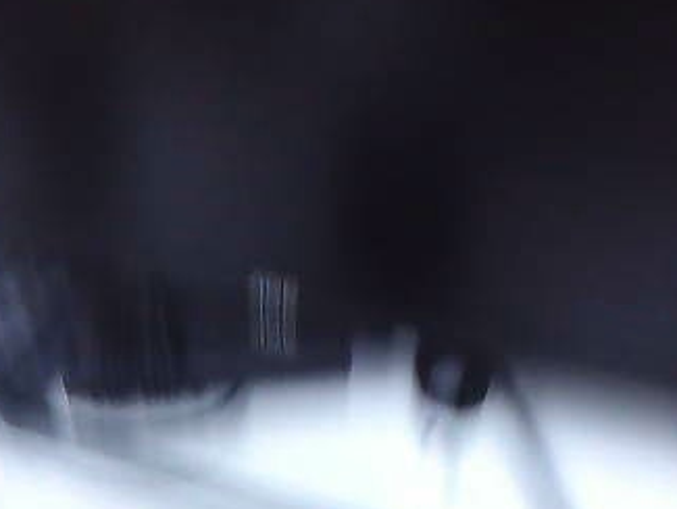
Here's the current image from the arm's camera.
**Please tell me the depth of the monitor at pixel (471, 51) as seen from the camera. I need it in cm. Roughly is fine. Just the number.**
32

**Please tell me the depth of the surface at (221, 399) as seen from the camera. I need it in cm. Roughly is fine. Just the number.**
49

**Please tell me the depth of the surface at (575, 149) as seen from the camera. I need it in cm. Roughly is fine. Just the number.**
32

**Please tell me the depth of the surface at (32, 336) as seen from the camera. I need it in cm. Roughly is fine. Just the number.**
50

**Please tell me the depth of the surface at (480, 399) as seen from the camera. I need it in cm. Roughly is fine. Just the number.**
49

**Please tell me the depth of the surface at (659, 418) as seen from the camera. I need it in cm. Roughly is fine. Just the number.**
49

